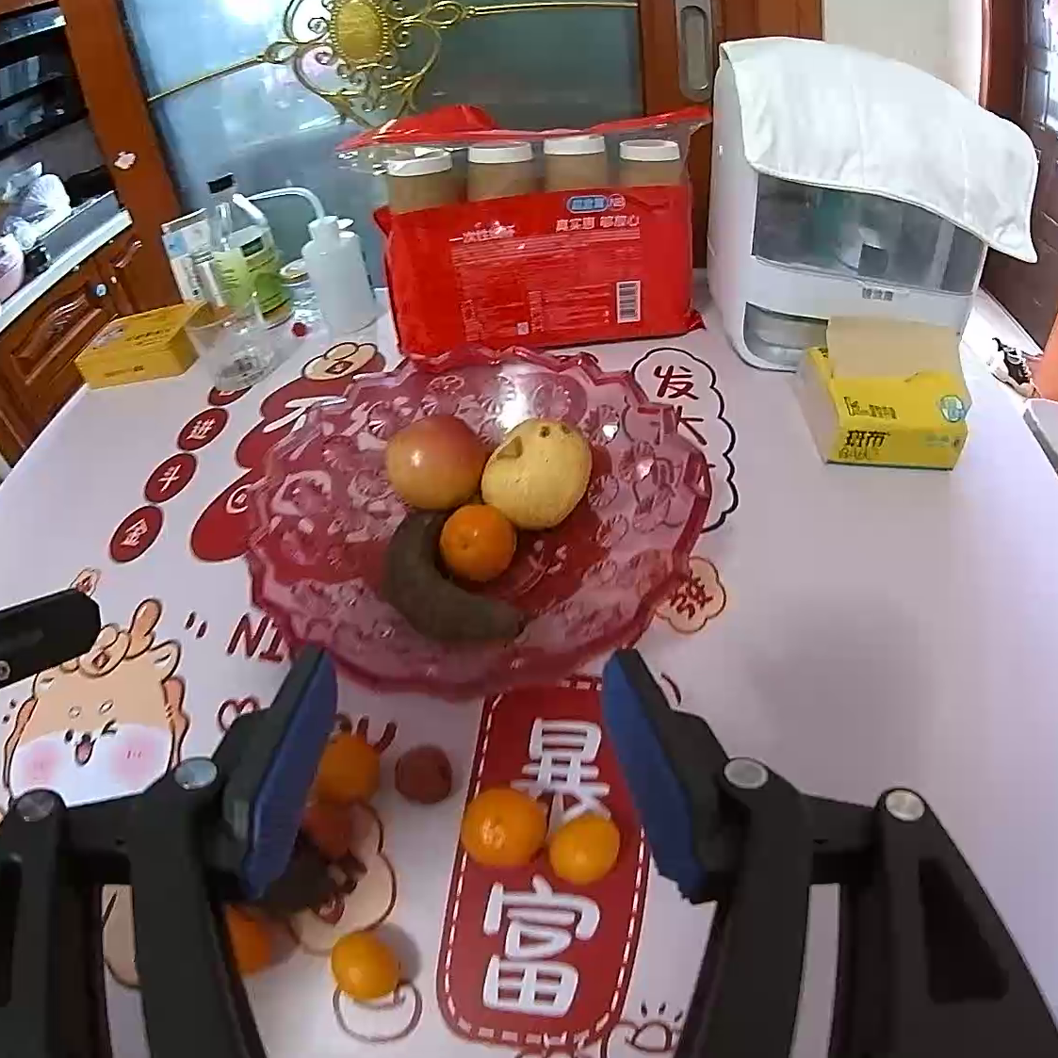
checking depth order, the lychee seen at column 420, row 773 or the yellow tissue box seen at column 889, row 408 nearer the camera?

lychee

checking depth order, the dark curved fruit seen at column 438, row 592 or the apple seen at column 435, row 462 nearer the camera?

dark curved fruit

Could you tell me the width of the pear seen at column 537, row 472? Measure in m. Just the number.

0.06

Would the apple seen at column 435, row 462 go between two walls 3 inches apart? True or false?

true

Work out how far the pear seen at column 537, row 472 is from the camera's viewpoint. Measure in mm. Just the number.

338

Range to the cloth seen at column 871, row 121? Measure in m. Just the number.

0.27

